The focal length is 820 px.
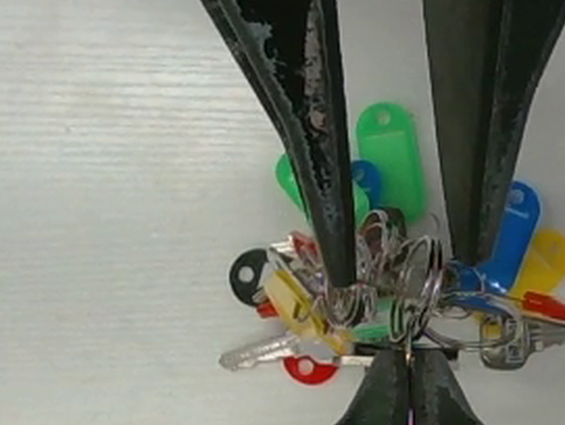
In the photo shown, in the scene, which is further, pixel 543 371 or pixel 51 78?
pixel 51 78

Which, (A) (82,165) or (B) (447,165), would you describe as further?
(A) (82,165)

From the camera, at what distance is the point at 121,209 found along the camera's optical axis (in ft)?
1.047

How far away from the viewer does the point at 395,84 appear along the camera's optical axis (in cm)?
31.7

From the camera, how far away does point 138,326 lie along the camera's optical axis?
1.031 feet

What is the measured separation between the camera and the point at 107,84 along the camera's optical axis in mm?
324

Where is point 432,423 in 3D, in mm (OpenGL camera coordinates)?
(19, -27, -102)

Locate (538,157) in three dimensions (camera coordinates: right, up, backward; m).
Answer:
(0.101, 0.022, -0.311)

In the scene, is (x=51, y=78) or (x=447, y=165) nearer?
(x=447, y=165)

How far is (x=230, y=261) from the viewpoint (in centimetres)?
31.5

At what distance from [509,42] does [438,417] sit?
5.4cm

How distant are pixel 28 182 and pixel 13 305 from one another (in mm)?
46

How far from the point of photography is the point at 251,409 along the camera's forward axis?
0.308 meters

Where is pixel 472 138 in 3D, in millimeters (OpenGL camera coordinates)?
(31, 12, -131)

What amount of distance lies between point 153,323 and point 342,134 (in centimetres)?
20.3

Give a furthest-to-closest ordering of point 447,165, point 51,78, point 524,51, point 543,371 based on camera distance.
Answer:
point 51,78, point 543,371, point 447,165, point 524,51

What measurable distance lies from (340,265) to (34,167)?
0.206 m

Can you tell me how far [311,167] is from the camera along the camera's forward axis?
0.128 metres

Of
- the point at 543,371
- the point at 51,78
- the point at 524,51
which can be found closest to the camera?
the point at 524,51

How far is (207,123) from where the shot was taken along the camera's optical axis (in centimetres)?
32.1

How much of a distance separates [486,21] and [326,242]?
4.7 centimetres

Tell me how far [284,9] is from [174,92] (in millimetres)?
219

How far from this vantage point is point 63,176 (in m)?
0.322
